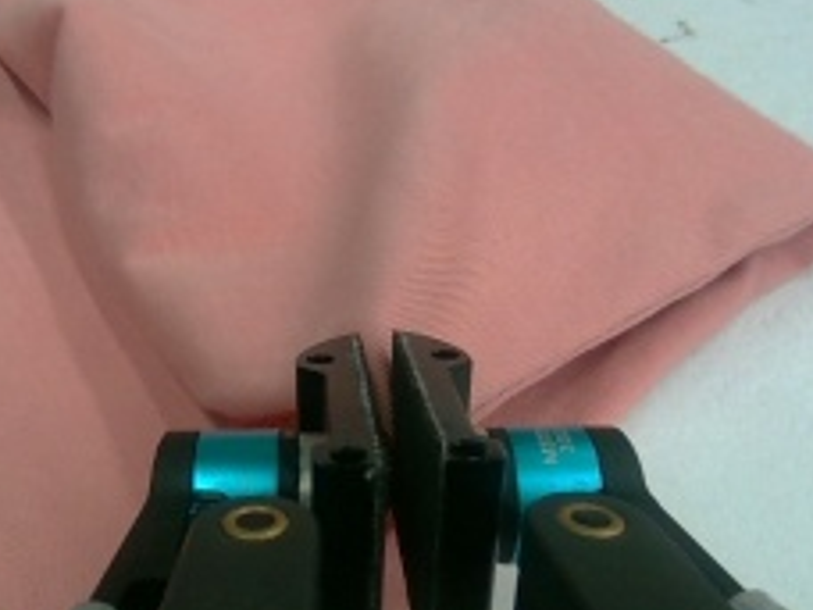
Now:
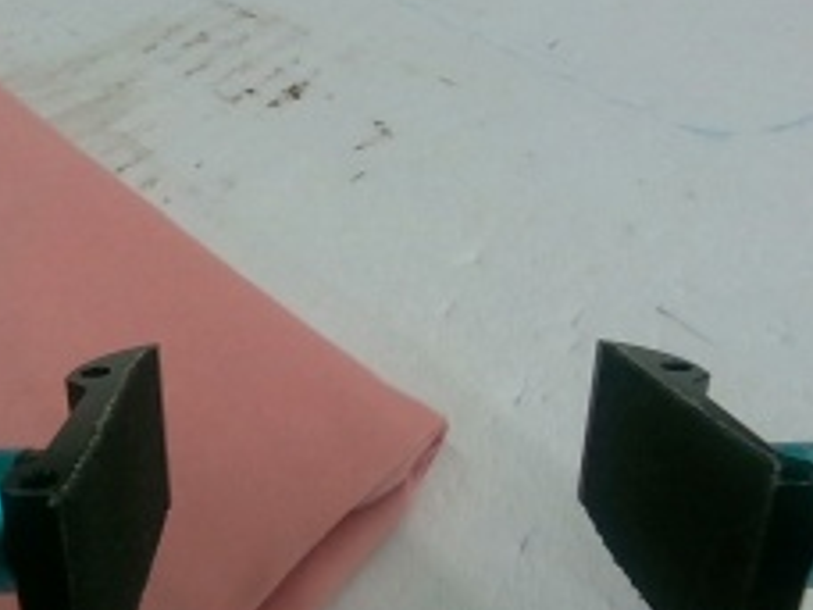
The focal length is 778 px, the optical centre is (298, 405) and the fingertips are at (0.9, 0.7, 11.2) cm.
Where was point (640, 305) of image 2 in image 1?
out of view
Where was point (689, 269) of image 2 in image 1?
out of view
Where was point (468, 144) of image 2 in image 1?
[772, 53]
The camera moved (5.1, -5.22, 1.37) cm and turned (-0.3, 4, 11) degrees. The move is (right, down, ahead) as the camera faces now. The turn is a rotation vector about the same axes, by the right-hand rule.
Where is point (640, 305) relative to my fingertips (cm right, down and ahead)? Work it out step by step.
In image 1: out of view, so can't triangulate
Depth by eye ≈ 17.8 cm
Right of the camera = (x - centre x) · depth / focal length = (640 - 298) · 17.8 / 778 = 7.8 cm
Down from the camera = (y - centre y) · depth / focal length = (305 - 405) · 17.8 / 778 = -2.3 cm
From the fingertips = (right, down, depth) - fingertips = (7.8, -2.3, 17.8) - (0.9, 0.7, 11.2) = (6.9, -3.0, 6.6) cm
If I closed now, would that point be between the fingertips? no
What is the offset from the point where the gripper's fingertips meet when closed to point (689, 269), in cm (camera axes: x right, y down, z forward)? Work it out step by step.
In image 1: out of view, so can't triangulate
Depth by eye ≈ 18.4 cm
Right of the camera = (x - centre x) · depth / focal length = (689 - 298) · 18.4 / 778 = 9.2 cm
Down from the camera = (y - centre y) · depth / focal length = (269 - 405) · 18.4 / 778 = -3.2 cm
From the fingertips = (right, down, depth) - fingertips = (9.2, -3.2, 18.4) - (0.9, 0.7, 11.2) = (8.3, -3.9, 7.2) cm
If I closed now, would that point be between the fingertips? no
